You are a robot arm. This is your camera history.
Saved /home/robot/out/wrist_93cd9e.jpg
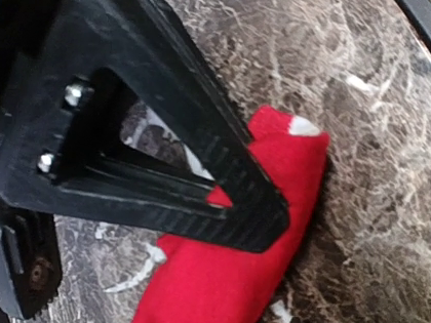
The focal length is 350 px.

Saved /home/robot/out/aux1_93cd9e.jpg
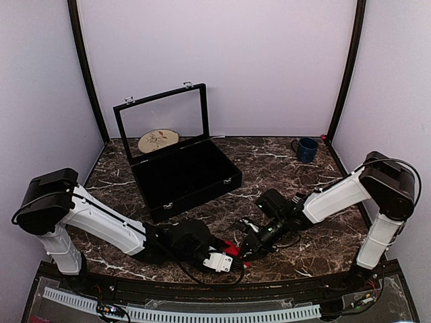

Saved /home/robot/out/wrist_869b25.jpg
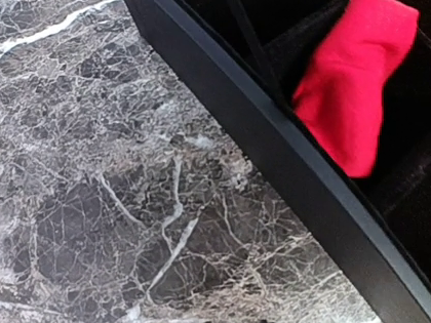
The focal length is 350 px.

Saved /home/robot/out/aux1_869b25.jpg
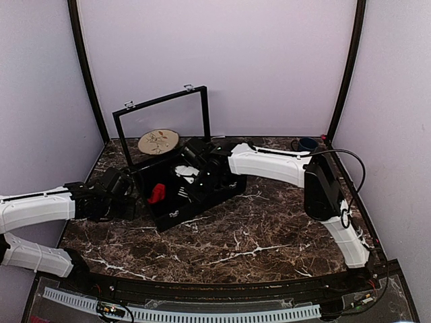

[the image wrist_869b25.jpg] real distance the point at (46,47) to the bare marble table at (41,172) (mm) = 85
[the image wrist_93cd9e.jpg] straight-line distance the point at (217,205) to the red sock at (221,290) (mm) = 32
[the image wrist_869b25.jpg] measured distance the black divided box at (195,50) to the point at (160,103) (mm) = 69
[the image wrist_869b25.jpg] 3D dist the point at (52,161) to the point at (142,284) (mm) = 87
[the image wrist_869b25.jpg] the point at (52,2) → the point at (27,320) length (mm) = 212
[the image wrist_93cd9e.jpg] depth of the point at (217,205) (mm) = 92
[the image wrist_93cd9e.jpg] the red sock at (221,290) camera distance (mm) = 105
